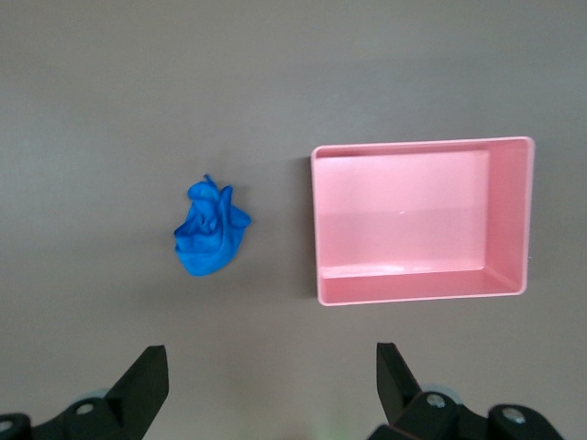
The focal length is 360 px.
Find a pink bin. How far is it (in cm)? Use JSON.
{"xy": [417, 221], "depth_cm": 62.4}
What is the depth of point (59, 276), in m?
0.636
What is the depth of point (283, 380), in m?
0.673
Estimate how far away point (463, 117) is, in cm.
59.4
